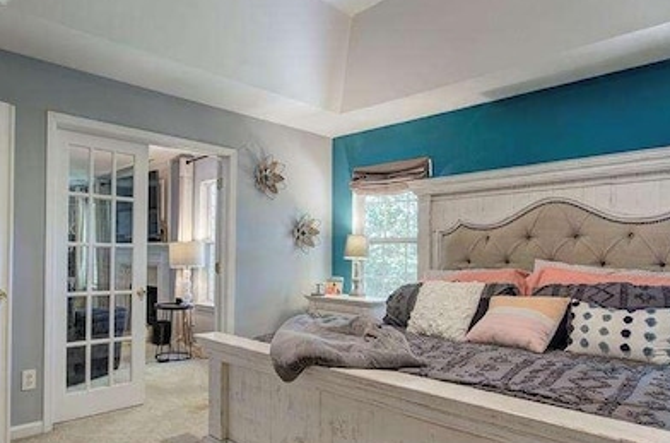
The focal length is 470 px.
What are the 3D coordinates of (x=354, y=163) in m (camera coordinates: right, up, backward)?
(0.16, 0.56, -4.73)

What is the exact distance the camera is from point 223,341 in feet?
7.30

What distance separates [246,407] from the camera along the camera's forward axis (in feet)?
7.00

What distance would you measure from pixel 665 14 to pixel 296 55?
7.01 feet

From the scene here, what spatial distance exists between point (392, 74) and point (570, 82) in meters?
1.19

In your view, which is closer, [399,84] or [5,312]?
[5,312]

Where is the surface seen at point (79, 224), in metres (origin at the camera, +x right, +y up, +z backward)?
(-1.79, -0.02, -3.03)

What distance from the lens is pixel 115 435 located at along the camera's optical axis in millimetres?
2624

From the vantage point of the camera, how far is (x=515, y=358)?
2105 mm

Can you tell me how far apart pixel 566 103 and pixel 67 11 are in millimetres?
3242

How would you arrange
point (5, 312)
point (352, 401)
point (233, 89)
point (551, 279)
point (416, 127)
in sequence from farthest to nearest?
point (416, 127) > point (233, 89) > point (551, 279) > point (5, 312) > point (352, 401)

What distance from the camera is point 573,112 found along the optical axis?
3561mm

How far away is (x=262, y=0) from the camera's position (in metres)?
3.20

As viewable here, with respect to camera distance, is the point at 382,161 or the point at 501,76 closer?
the point at 501,76

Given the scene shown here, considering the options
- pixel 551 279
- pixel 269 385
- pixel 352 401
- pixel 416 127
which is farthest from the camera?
pixel 416 127

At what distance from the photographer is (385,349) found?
1.81 metres

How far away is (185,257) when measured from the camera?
5.11 m

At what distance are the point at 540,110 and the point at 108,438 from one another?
3683mm

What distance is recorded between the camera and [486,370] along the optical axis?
6.17 feet

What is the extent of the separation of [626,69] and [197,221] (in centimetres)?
443

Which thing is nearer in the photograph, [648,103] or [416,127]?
[648,103]

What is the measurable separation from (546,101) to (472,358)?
91.0 inches

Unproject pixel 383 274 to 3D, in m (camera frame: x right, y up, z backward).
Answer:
(0.43, -0.53, -4.59)
